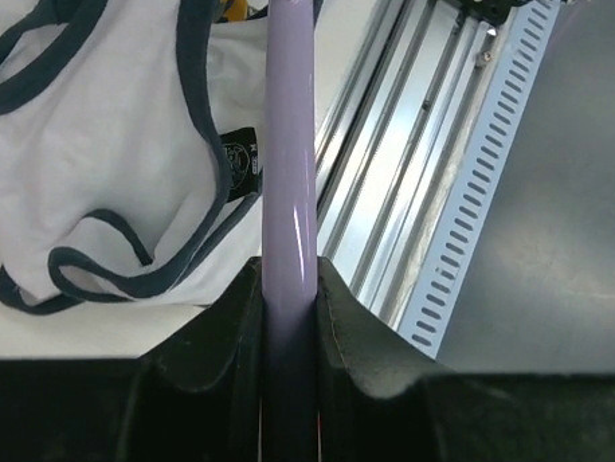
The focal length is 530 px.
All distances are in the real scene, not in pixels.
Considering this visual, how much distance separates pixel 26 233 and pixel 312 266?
0.788 ft

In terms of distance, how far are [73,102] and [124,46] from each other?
4.5 centimetres

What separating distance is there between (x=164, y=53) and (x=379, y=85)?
0.196m

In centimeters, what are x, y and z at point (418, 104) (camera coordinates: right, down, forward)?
(9.0, -10.4, 42.7)

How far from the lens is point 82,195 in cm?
29.4

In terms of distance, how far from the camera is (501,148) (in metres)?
0.448

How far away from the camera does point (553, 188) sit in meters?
0.462

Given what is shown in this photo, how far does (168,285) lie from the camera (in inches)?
10.82

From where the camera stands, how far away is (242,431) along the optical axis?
7.4cm

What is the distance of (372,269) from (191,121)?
186mm

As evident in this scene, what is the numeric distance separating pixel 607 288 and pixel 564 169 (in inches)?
4.39

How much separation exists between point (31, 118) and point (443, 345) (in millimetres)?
337

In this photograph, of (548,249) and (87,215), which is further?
(548,249)

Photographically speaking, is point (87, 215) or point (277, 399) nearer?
point (277, 399)

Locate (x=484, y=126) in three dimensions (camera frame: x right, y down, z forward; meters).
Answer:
(0.149, -0.088, 0.444)

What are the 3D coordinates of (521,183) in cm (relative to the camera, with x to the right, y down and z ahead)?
(18.3, -4.1, 45.3)

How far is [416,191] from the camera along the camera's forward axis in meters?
0.422

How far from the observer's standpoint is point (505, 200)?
447mm

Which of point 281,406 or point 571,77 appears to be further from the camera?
point 571,77

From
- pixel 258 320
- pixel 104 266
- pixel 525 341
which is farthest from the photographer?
pixel 525 341

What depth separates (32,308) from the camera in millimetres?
314

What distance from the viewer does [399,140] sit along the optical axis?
1.379 ft

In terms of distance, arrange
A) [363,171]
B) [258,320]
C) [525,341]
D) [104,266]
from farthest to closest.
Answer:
[525,341] → [363,171] → [104,266] → [258,320]
